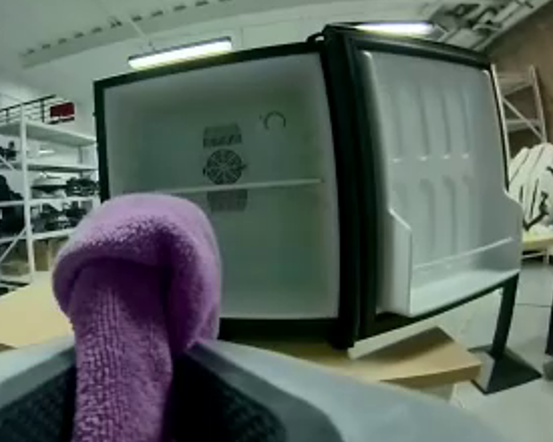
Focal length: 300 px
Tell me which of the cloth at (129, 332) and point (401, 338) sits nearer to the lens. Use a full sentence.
Of the two, the cloth at (129, 332) and point (401, 338), the one nearest the camera is the cloth at (129, 332).
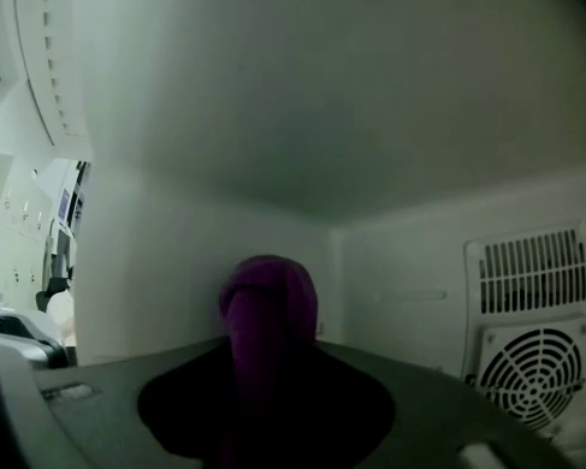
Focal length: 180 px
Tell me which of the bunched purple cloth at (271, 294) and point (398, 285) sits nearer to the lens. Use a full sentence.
Of the two, the bunched purple cloth at (271, 294) and point (398, 285), the one nearest the camera is the bunched purple cloth at (271, 294).
